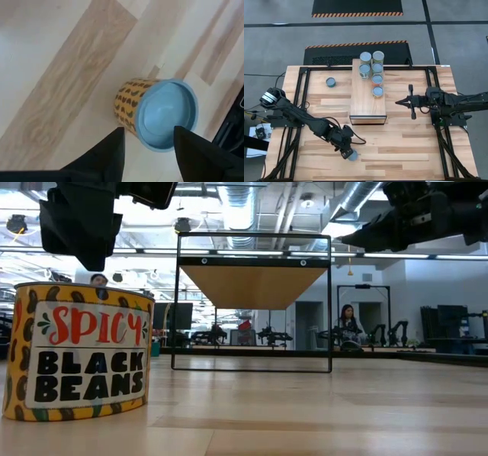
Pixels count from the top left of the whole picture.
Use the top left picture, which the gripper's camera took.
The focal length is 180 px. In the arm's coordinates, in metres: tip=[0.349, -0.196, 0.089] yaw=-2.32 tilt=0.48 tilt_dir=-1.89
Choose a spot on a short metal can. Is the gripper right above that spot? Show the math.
Short metal can: pixel (156, 114)
Going straight down, the gripper lands at: (99, 106)
Error right in the picture ~ 0.042 m
Error up in the picture ~ -0.004 m
Picture right, in the arm's axes = (cos(yaw), sin(yaw)) = (cos(-2.32), sin(-2.32)) = (-0.681, -0.732)
Picture up, in the arm's axes = (-sin(yaw), cos(yaw)) = (0.732, -0.681)
Move = error right * picture right + error up * picture up = 0.042 * (-0.681, -0.732) + (-0.004) * (0.732, -0.681) = (-0.032, -0.028) m
Goal = tip + move = (0.349, -0.196) + (-0.032, -0.028) = (0.317, -0.224) m
Length of the move = sqrt((-0.032)**2 + (-0.028)**2) = 0.043 m
Lined up (within 0.02 m)? 0.043 >= 0.02, so no
